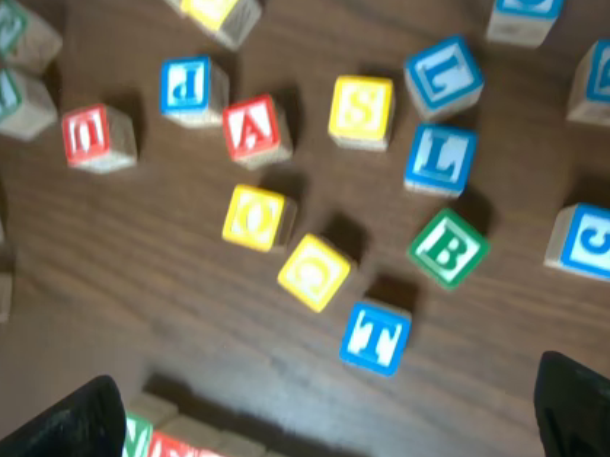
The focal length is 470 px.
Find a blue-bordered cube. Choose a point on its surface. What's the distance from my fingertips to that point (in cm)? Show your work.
Where the fingertips would meet: pixel (313, 408), depth: about 9.5 cm
Blue-bordered cube: pixel (443, 72), depth: about 23.8 cm
Ahead = object depth - fingertip depth = 23.8 - 9.5 = 14.3 cm
Right of the fingertips: about 6.5 cm
Down from the fingertips: about -11.7 cm
Total distance = sqrt(ahead^2 + right^2 + down^2) = sqrt(14.3^2 + 6.5^2 + (-11.7)^2) = 19.6 cm
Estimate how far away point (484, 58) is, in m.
0.26
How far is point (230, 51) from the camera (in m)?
0.30
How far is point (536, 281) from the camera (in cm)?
25.1
